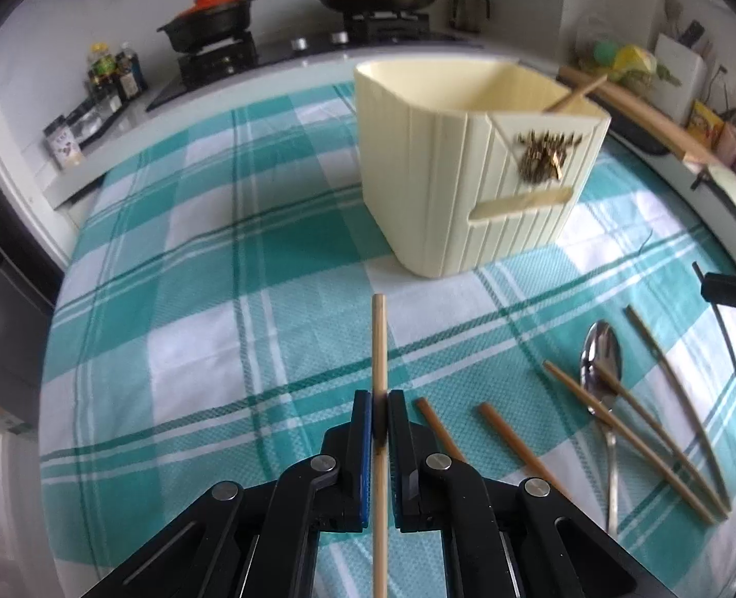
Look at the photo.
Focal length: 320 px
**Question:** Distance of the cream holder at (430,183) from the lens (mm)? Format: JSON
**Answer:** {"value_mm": 163}

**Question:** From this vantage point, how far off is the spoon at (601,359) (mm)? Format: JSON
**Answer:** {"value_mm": 165}

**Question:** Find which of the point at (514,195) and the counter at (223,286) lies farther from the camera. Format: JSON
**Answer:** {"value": "counter at (223,286)"}

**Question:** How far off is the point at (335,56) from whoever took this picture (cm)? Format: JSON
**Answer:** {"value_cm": 46.7}

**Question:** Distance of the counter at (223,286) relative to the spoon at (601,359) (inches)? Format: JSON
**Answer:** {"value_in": 11.0}

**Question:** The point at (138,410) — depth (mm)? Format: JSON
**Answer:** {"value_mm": 176}

